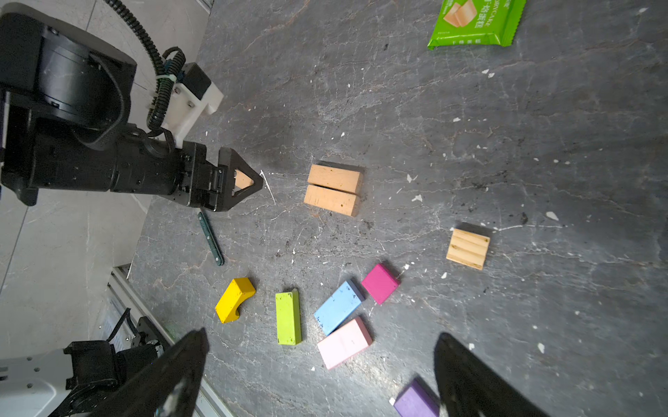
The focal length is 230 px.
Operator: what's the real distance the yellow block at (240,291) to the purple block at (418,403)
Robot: approximately 24.8cm
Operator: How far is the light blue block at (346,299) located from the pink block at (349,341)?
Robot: approximately 4.2cm
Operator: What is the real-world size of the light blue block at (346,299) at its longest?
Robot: approximately 6.3cm
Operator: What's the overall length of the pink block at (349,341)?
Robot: approximately 6.3cm
